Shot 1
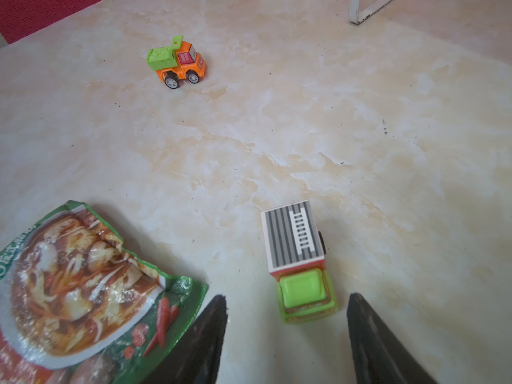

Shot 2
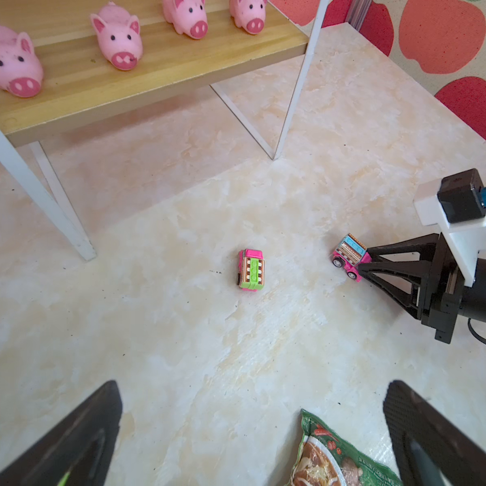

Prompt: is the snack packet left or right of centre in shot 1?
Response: left

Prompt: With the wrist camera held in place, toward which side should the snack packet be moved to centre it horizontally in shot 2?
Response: left

